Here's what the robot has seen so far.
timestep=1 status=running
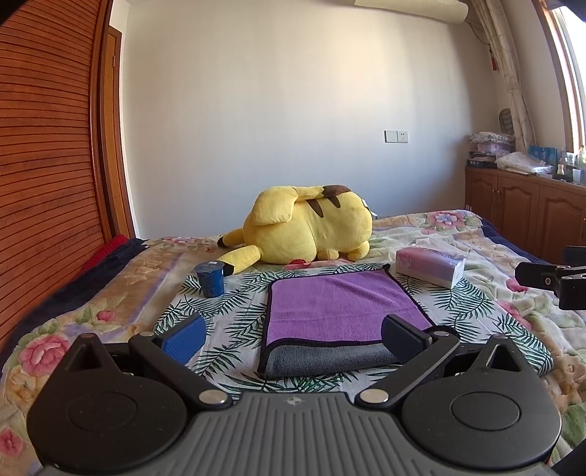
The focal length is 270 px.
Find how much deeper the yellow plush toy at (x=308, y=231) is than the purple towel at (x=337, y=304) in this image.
About 256 millimetres.
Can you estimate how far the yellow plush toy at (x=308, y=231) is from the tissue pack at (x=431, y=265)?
About 348 millimetres.
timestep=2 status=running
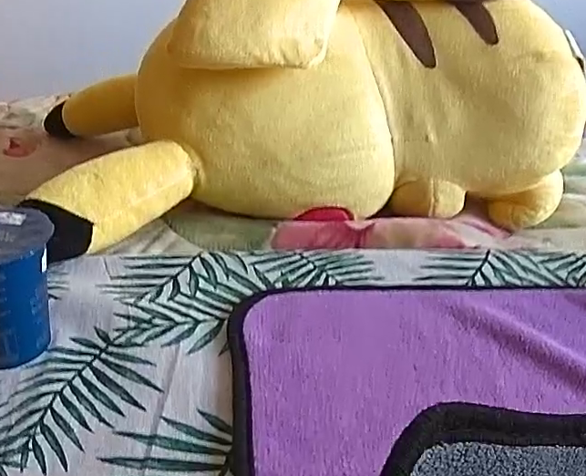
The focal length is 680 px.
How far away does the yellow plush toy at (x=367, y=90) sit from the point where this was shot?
About 509 millimetres.
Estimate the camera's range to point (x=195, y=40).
About 451 millimetres.
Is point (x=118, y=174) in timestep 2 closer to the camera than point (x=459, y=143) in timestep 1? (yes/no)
Yes.
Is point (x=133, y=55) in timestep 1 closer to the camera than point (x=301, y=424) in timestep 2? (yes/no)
No.
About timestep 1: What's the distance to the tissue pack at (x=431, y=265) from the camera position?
About 539 millimetres.
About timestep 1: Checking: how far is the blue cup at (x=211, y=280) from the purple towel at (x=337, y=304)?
About 262 millimetres.
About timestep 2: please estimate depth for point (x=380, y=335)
About 358 millimetres.
